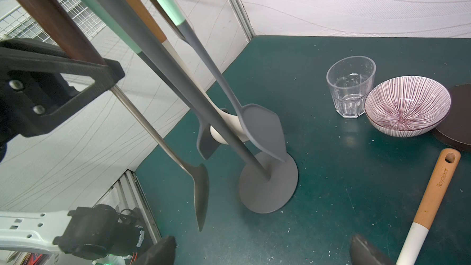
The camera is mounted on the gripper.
how far is the brown wooden handle at x=64, y=29 off the gripper centerline, left or right in inches? No need to be exact. Reply in plain English.
Around 6 inches to the left.

How far does the arm still need to advance before the fingertips are even with the brown wooden handle at x=64, y=29 in inches? No need to be exact. Reply in plain English.
4 inches forward.

